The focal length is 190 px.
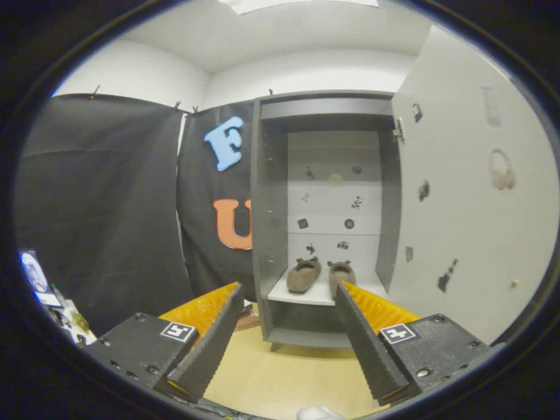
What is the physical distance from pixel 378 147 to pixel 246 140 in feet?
2.377

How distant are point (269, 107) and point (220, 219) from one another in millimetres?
729

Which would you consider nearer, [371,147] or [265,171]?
[265,171]

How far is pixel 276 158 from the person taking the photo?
56.9 centimetres

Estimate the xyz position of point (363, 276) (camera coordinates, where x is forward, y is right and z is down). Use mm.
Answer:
(558, 278, 254)

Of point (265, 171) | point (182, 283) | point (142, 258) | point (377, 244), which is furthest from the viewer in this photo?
point (182, 283)

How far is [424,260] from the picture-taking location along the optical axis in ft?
0.814

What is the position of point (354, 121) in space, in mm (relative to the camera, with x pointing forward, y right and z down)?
(468, 210, -296)

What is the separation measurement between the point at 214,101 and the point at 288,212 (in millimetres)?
1192

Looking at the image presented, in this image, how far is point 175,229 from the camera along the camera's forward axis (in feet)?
3.361

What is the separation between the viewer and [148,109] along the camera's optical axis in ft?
2.653

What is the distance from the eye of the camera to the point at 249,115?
1.026 m

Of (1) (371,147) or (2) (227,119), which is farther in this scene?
(2) (227,119)

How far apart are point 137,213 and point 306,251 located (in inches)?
35.93

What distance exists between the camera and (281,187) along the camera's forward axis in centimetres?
62.3

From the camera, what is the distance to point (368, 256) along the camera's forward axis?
613 millimetres

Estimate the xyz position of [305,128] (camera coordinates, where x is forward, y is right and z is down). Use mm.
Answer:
(583, 82, -315)

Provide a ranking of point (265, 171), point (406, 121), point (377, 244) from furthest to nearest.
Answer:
point (377, 244)
point (265, 171)
point (406, 121)

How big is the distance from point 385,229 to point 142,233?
114.5 cm

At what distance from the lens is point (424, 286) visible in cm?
22.6

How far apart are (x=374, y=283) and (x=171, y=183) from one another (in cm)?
117.7

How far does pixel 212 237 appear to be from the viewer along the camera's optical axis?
101.3 centimetres

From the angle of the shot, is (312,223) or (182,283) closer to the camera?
(312,223)
